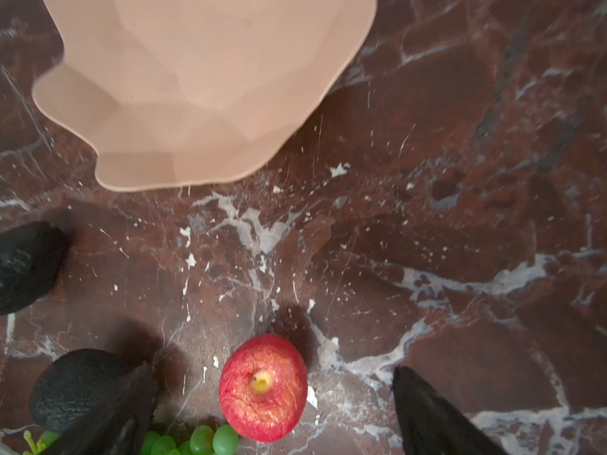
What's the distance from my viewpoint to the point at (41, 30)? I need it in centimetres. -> 26.3 cm
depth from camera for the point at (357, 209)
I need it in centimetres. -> 20.3 cm
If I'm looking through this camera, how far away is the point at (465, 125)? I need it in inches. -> 7.8 in
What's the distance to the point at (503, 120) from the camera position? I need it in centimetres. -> 19.7 cm
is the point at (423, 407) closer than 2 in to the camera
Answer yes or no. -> No
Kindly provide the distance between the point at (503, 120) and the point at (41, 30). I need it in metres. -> 0.464 m
